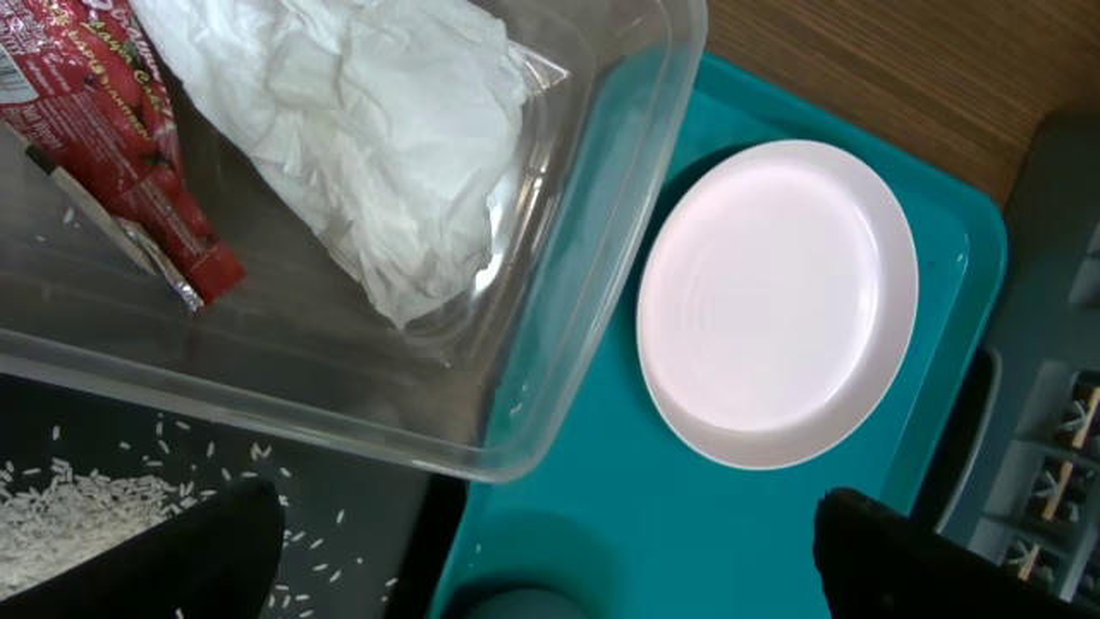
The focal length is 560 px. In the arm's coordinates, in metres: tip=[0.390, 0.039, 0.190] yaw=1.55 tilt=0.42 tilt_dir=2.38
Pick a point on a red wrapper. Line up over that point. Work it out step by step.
Red wrapper: at (86, 104)
Spot straight below the gripper: (438, 321)
Offset right in the image ~ -0.124 m
Offset up in the image ~ 0.087 m
Image right, in the arm's axes = (cos(yaw), sin(yaw)) = (cos(1.55), sin(1.55)) = (0.021, 1.000)
Image up, in the arm's axes = (-sin(yaw), cos(yaw)) = (-1.000, 0.021)
Move = offset right * image right + offset up * image up = -0.124 * (0.021, 1.000) + 0.087 * (-1.000, 0.021) = (-0.090, -0.122) m
New position = tip + move = (0.390, 0.039) + (-0.090, -0.122) = (0.300, -0.083) m
Length of the move = sqrt((-0.090)**2 + (-0.122)**2) = 0.152 m
Lined up to begin with (within 0.02 m)? 0.152 >= 0.02, so no
